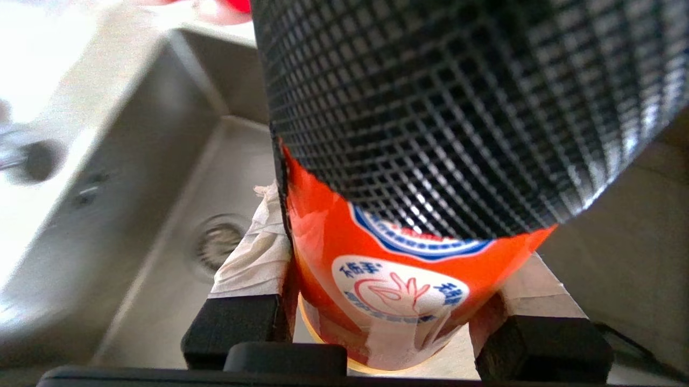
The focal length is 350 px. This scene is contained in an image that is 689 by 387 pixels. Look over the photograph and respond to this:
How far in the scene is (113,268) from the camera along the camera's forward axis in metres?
0.51

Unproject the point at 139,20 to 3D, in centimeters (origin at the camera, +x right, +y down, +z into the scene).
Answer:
(-31.1, -26.9, 52.1)

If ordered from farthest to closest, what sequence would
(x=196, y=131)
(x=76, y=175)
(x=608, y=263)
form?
1. (x=608, y=263)
2. (x=196, y=131)
3. (x=76, y=175)

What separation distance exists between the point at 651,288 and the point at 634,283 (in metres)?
0.05

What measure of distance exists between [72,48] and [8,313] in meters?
0.34

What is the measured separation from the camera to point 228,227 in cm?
60.4

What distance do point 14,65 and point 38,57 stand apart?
0.093ft

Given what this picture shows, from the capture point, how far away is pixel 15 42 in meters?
0.41

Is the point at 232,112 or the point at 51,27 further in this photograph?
the point at 232,112

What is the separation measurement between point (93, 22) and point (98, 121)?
0.491ft

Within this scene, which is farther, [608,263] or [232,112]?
[608,263]

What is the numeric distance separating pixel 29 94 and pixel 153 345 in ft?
1.27

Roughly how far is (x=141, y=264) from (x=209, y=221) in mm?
124

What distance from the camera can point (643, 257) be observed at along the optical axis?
1.02 meters

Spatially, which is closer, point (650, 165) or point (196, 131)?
point (196, 131)

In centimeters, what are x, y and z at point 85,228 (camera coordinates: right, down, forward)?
(-34.2, 3.9, 45.5)

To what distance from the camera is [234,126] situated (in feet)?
2.18

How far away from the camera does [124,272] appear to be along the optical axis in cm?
53.4

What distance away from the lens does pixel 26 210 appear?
0.41m

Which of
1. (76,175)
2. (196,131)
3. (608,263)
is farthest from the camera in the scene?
(608,263)

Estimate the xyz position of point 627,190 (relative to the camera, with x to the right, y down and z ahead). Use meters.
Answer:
(0.886, -0.027, 1.093)

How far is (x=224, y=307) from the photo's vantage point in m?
0.08

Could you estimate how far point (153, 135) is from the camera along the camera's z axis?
1.696 ft
